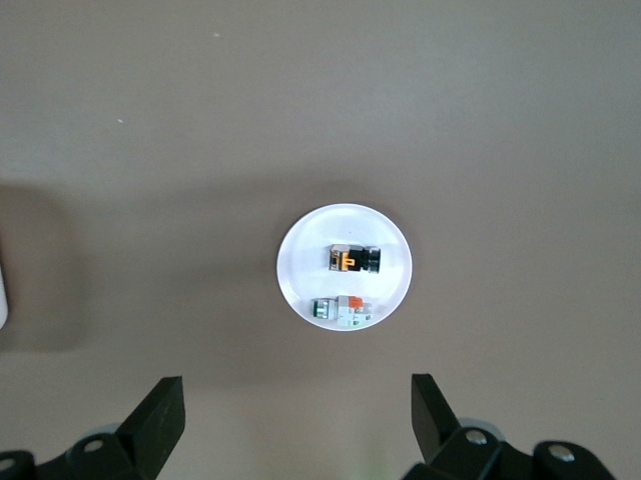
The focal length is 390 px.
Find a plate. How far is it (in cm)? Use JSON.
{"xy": [305, 279], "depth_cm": 55.3}
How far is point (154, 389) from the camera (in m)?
0.14
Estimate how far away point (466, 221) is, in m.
0.53
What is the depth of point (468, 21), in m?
0.47
